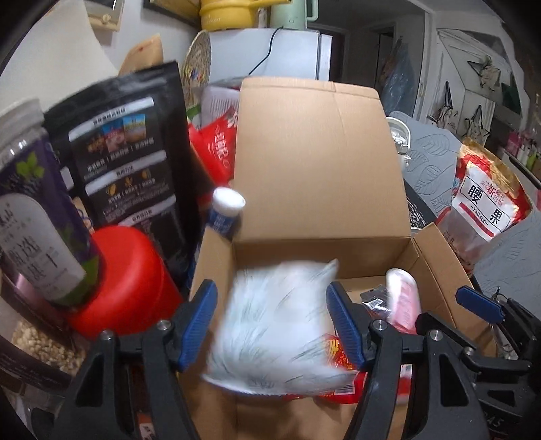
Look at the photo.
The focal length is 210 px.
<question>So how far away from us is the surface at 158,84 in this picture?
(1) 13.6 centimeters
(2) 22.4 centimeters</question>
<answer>1</answer>
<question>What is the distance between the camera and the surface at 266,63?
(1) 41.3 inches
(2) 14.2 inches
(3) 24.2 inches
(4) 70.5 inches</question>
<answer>3</answer>
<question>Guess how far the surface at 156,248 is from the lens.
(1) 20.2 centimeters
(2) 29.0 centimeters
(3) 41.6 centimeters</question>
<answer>1</answer>
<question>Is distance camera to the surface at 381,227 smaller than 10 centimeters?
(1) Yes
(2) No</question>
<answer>2</answer>
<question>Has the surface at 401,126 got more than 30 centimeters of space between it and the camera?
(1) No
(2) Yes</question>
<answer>2</answer>
